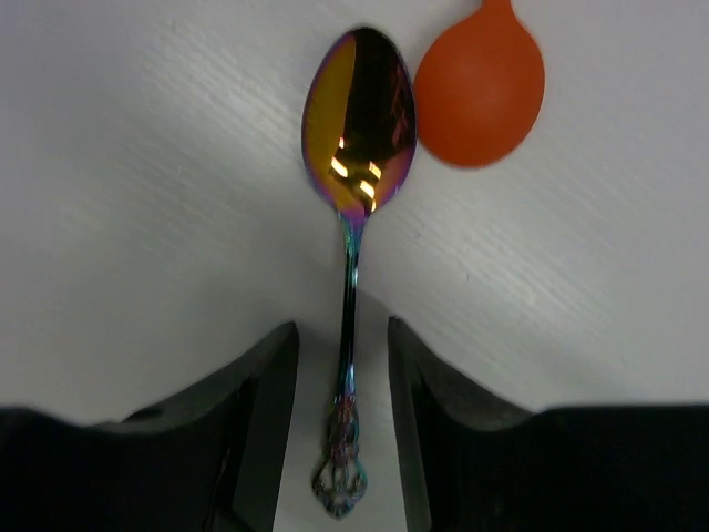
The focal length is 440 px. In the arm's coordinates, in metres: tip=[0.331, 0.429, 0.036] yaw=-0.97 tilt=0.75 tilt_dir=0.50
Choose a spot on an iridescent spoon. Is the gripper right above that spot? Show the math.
Iridescent spoon: at (351, 266)
Going straight down, the gripper lands at: (341, 325)
Offset right in the image ≈ 0.004 m
Offset up in the image ≈ 0.020 m
Image right, in the arm's axes = (cos(yaw), sin(yaw)) = (cos(-0.97), sin(-0.97)) = (0.565, -0.825)
Image up, in the arm's axes = (-sin(yaw), cos(yaw)) = (0.825, 0.565)
Move = offset right · image right + offset up · image up = 0.004 · (0.565, -0.825) + 0.020 · (0.825, 0.565) = (0.019, 0.008) m
Target = tip + move = (0.331, 0.429) + (0.019, 0.008) = (0.350, 0.437) m
Length of the move = √(0.019² + 0.008²) = 0.021 m
Lined up (within 0.02 m)? 0.021 ≥ 0.02, so no
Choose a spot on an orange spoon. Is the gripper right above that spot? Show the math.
Orange spoon: at (480, 94)
Going straight down, the gripper lands at: (341, 325)
Offset right in the image ≈ 0.041 m
Offset up in the image ≈ 0.072 m
Image right, in the arm's axes = (cos(yaw), sin(yaw)) = (cos(-0.97), sin(-0.97)) = (0.565, -0.825)
Image up, in the arm's axes = (-sin(yaw), cos(yaw)) = (0.825, 0.565)
Move = offset right · image right + offset up · image up = 0.041 · (0.565, -0.825) + 0.072 · (0.825, 0.565) = (0.083, 0.007) m
Target = tip + move = (0.331, 0.429) + (0.083, 0.007) = (0.414, 0.436) m
Length of the move = √(0.083² + 0.007²) = 0.083 m
Lined up (within 0.02 m)? 0.083 ≥ 0.02, so no
